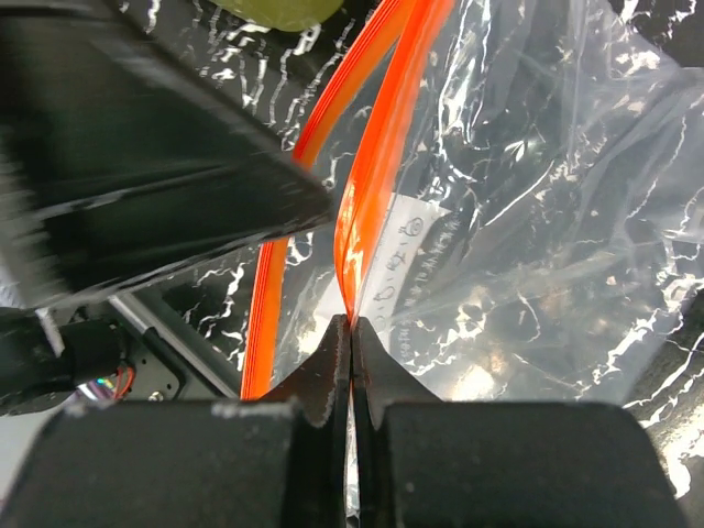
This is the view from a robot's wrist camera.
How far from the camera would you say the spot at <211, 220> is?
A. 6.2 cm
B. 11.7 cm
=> B
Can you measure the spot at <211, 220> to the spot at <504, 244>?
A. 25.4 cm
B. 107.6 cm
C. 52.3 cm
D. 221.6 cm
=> A
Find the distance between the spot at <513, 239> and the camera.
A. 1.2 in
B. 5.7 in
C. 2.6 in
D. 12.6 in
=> D
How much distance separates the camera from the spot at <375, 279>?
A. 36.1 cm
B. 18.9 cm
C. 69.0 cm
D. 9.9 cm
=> A
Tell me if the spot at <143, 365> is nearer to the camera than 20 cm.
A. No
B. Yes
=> A
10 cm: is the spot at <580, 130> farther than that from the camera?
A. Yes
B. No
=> A
